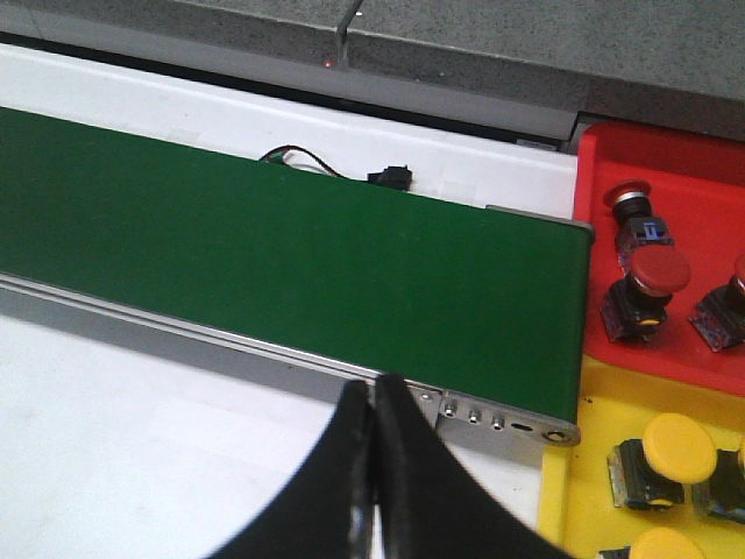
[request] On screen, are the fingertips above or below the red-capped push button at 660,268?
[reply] below
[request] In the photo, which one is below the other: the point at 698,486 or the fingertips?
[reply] the point at 698,486
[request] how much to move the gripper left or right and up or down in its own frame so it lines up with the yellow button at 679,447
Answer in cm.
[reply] right: 16.2, down: 12.9
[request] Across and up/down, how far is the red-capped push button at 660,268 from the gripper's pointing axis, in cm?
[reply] right: 18.7, down: 6.4
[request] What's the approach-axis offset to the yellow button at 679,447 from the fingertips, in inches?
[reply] 6.3
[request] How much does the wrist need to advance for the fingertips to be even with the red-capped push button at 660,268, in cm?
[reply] 25.9
